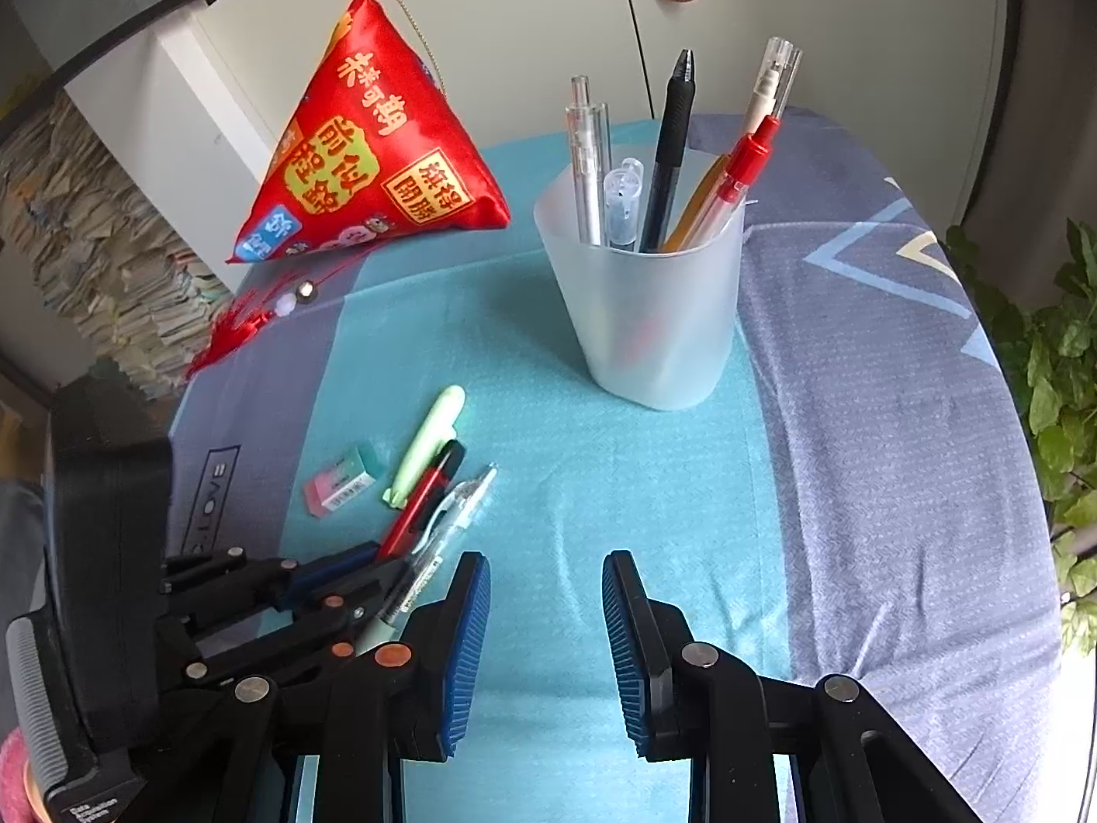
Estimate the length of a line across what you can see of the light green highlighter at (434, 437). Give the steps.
Actual size ≈ 6.9 cm
Endpoints: (394, 508), (462, 388)
Size in the image = √((462 - 394)² + (508 - 388)²) = 138 px
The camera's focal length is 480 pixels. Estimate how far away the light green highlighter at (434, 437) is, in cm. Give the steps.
Depth = focal length · actual size / size in the image = 480 · 6.9 / 138 = 24.0 cm
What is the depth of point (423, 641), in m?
0.082
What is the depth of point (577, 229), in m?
0.165
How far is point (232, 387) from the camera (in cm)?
31.1
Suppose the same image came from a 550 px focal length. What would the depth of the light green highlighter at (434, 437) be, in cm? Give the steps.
Depth = focal length · actual size / size in the image = 550 · 6.9 / 138 = 27.5 cm
